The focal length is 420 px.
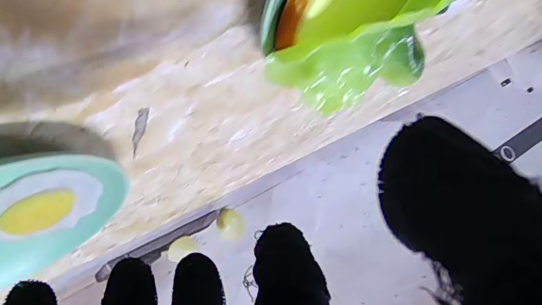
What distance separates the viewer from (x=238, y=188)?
56.7 centimetres

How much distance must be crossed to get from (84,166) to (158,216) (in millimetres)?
244

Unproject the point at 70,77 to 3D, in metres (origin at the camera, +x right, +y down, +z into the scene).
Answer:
(-0.087, -0.033, 0.177)

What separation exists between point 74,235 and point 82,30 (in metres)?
0.183

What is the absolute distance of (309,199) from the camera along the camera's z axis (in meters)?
0.634

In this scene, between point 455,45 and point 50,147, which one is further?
point 455,45

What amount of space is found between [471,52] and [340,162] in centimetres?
24.1

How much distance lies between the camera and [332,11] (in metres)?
0.214

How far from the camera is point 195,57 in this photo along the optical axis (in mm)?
225

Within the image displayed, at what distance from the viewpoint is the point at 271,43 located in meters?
0.214

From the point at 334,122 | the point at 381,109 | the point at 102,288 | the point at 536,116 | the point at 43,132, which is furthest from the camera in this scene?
the point at 536,116

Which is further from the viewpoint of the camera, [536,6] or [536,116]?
[536,116]

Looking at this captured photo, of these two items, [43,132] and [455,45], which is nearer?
[43,132]

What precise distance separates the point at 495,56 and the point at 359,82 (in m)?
0.671

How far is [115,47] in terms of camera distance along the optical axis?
180mm

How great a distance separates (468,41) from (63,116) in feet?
1.756

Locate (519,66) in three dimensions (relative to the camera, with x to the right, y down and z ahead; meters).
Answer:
(0.475, -0.162, 0.891)

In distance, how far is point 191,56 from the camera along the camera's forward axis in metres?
0.222

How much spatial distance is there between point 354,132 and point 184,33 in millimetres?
544

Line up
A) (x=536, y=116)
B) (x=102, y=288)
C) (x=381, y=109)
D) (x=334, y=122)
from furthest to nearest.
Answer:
(x=536, y=116)
(x=381, y=109)
(x=334, y=122)
(x=102, y=288)

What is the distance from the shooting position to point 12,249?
0.258m

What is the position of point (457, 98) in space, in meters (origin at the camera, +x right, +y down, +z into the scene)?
(0.332, -0.093, 0.815)

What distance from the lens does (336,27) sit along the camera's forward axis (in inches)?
8.69
